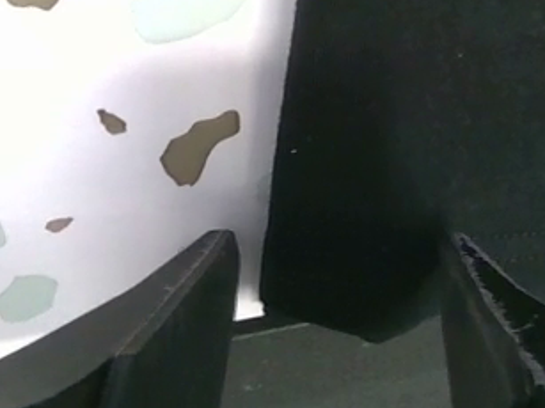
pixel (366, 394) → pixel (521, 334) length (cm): 10.5
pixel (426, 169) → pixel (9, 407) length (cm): 10.4
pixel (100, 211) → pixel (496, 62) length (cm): 8.6
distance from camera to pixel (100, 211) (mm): 145
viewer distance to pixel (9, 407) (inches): 2.6
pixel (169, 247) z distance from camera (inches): 6.0
